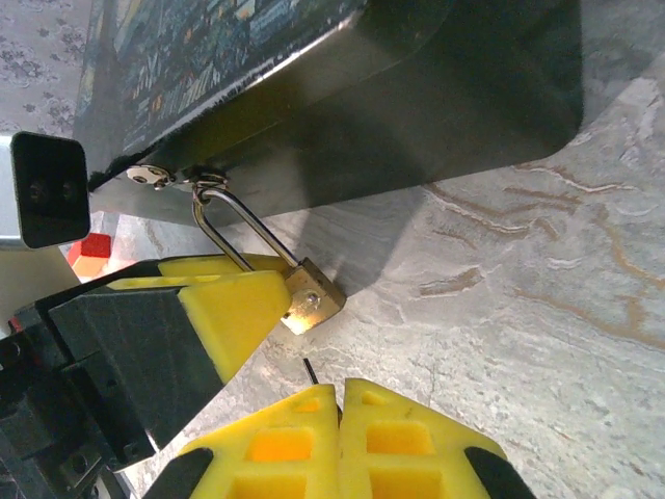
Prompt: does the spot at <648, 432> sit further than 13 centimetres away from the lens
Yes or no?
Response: No

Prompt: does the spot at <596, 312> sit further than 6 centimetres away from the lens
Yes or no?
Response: Yes

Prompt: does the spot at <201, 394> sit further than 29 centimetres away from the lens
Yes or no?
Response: No

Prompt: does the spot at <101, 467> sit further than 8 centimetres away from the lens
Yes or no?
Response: Yes

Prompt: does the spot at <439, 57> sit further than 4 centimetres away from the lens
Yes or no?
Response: Yes

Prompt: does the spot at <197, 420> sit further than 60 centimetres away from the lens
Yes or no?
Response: No

